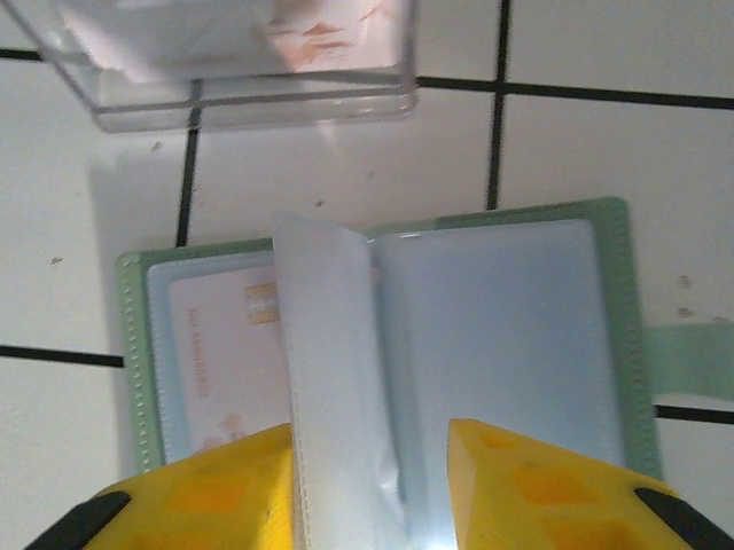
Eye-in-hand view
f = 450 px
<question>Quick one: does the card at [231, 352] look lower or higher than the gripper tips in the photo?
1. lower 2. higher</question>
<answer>2.</answer>
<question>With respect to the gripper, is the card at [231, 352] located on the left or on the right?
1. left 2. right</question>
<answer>1.</answer>
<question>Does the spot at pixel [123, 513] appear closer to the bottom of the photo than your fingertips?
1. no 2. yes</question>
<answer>2.</answer>
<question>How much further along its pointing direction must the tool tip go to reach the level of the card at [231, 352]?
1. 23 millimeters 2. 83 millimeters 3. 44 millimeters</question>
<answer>3.</answer>
